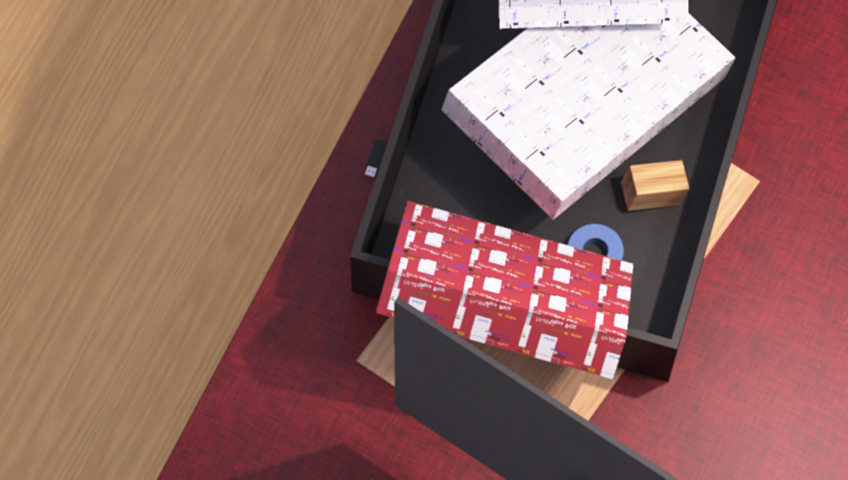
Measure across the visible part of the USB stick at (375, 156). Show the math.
Physical size ≈ 4.9 cm
Edges: (369, 176), (381, 140)
Size in the image = √((381 - 369)² + (176 - 140)²) = 38 px
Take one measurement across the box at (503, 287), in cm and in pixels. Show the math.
Physical size ≈ 28.1 cm
Edges: (392, 256), (626, 322)
Size in the image = √((626 - 392)² + (322 - 256)²) = 243 px
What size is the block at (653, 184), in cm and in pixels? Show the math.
Physical size ≈ 7.9 cm
Edges: (622, 188), (687, 181)
Size in the image = √((687 - 622)² + (188 - 181)²) = 65 px
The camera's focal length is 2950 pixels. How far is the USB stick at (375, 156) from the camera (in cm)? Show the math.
Distance from the camera = focal length × physical size / size in the image = 2950 × 4.9 / 38 = 380.4 cm
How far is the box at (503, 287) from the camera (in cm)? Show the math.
Distance from the camera = focal length × physical size / size in the image = 2950 × 28.1 / 243 = 341.1 cm
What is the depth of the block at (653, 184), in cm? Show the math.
Distance from the camera = focal length × physical size / size in the image = 2950 × 7.9 / 65 = 358.5 cm
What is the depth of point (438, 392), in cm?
328.8
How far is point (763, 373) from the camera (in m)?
3.557
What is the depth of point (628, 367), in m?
3.547
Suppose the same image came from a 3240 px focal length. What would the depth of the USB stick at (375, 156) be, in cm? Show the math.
Distance from the camera = focal length × physical size / size in the image = 3240 × 4.9 / 38 = 417.8 cm
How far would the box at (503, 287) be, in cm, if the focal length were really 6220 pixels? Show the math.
Distance from the camera = focal length × physical size / size in the image = 6220 × 28.1 / 243 = 719.3 cm
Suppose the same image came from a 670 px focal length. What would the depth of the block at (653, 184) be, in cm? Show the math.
Distance from the camera = focal length × physical size / size in the image = 670 × 7.9 / 65 = 81.4 cm
